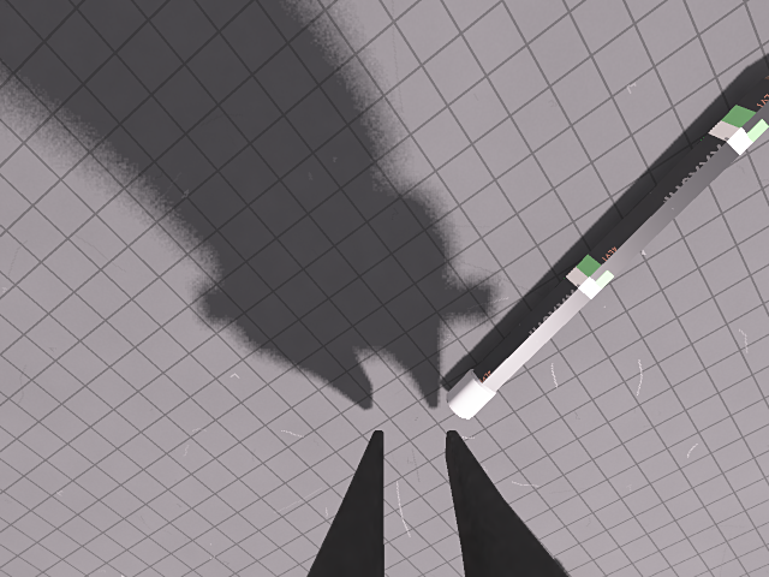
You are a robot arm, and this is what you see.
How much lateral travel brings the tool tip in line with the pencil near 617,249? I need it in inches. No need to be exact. Looks like 2 in right.
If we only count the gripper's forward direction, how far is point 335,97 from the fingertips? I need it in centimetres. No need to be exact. Around 1 cm forward.
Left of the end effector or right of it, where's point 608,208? Right, judging by the image.
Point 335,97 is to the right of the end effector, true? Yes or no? no
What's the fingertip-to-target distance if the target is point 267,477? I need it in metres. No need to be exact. Distance is 0.06 m.
